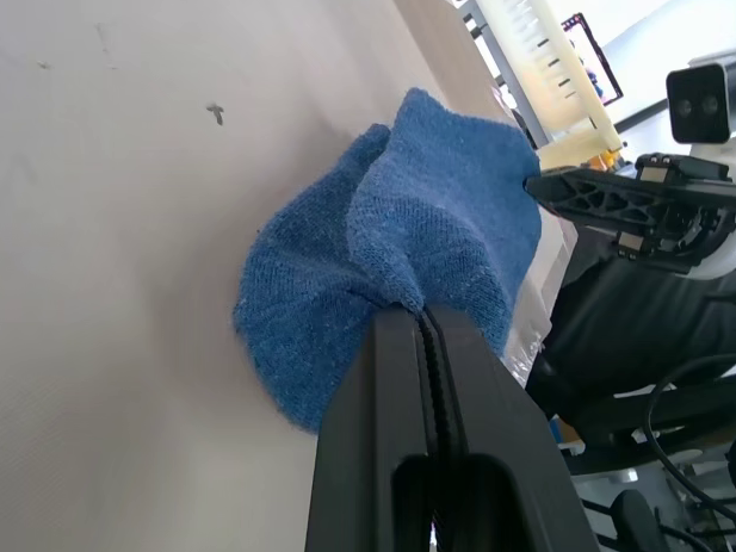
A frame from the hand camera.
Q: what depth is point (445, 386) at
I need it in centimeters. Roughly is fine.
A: 7 cm
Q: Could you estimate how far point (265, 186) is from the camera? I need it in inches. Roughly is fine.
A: 6 in
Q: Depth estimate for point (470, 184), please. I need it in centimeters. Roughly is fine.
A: 18 cm
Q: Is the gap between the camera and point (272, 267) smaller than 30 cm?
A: yes
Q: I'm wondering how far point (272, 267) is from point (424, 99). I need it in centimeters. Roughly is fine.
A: 11 cm
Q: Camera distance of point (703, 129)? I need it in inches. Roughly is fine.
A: 9 in
